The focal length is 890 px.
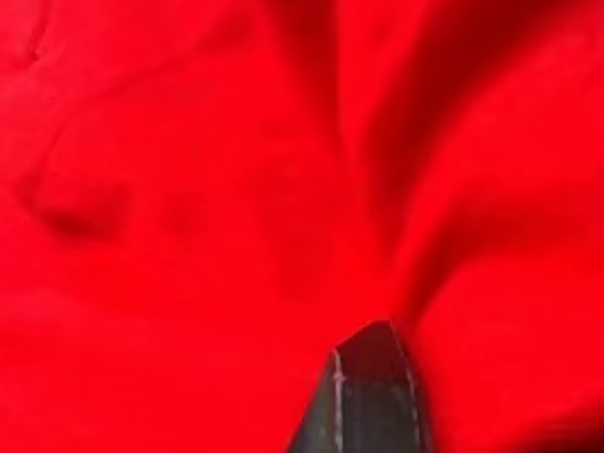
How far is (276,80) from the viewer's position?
123mm

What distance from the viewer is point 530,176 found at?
7.9cm

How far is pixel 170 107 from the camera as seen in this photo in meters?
0.136

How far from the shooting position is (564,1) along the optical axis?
0.280 ft

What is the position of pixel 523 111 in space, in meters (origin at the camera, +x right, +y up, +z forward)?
(0.021, 0.011, 0.084)

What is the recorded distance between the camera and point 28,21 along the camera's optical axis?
0.183 m

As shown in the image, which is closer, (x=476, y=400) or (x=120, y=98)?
(x=476, y=400)

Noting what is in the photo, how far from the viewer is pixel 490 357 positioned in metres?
0.069

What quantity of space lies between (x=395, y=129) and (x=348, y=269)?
0.018 metres

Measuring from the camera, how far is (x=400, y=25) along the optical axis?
9.6 cm

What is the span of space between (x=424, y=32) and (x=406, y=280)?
0.085ft

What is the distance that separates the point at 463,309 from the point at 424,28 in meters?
0.033

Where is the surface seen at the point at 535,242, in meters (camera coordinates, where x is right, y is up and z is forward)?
(0.020, -0.001, 0.077)

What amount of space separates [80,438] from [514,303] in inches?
2.71

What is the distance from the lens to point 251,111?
12.5 cm

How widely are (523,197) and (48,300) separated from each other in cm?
8.6

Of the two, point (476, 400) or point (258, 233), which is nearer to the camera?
point (476, 400)

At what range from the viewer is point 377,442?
0.065 m

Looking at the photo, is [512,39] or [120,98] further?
[120,98]

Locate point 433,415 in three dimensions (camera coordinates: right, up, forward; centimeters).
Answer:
(1.0, -1.5, 6.8)
